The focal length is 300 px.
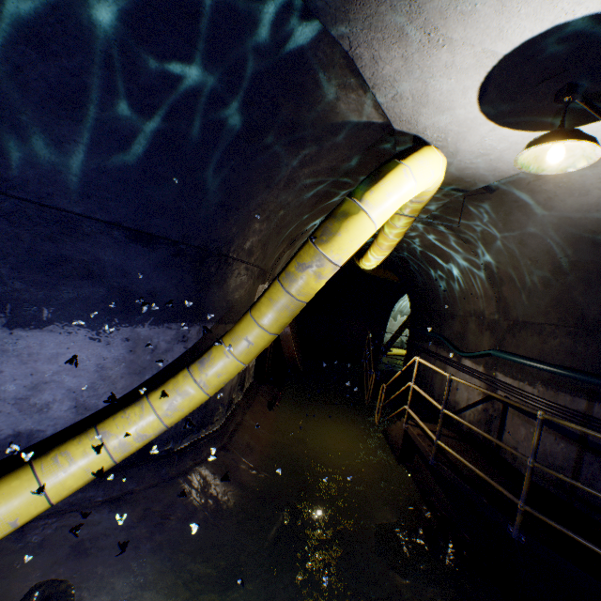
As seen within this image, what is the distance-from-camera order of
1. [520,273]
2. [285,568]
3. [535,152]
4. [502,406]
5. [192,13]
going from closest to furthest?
[192,13]
[535,152]
[285,568]
[520,273]
[502,406]

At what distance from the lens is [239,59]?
7.63 ft

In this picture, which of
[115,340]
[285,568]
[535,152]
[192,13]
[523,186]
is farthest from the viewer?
[523,186]

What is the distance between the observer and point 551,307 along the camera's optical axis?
14.2 ft

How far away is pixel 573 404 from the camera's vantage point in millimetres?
4008

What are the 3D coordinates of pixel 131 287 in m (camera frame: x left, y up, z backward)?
(1.70, 0.13, -3.03)

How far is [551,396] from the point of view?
14.0 feet

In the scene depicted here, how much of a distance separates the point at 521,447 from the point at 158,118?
20.5ft

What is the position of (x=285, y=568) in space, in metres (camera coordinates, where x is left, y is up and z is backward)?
(0.17, -2.89, -3.24)

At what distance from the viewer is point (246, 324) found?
10.0 feet

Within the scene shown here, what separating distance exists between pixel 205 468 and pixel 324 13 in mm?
4770

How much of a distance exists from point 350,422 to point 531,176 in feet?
21.1

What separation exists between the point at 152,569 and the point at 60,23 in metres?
4.32

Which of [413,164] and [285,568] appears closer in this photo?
[413,164]

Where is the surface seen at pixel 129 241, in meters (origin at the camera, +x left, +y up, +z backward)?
(1.66, 0.57, -2.91)

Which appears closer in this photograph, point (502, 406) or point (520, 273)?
point (520, 273)

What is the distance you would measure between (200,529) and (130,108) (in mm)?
4138

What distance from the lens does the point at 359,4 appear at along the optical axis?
1849mm

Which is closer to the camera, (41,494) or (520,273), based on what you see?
(41,494)

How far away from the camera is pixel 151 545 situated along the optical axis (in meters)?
2.95

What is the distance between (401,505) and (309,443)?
6.95ft

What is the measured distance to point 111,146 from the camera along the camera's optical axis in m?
2.51

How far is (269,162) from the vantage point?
128 inches
